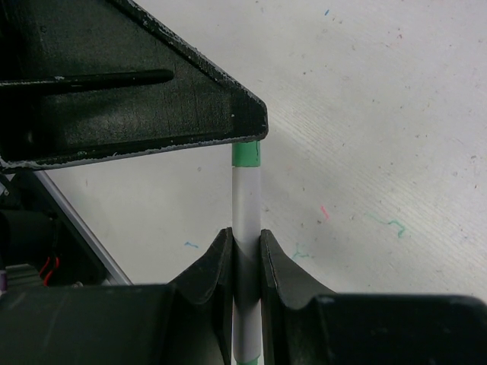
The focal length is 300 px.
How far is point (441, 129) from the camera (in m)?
0.25
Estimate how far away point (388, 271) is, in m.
0.25
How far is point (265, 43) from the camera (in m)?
0.31
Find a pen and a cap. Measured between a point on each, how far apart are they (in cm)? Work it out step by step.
Pen: pixel (245, 201), depth ≈ 12.4 cm
Cap: pixel (247, 154), depth ≈ 12.4 cm
Offset across the image ≈ 1.9 cm
Depth offset = 12.4 - 12.4 = 0.0 cm
Straight-line distance = √(offset across the image² + depth offset²) = √(1.9² + 0.0²) = 1.9 cm
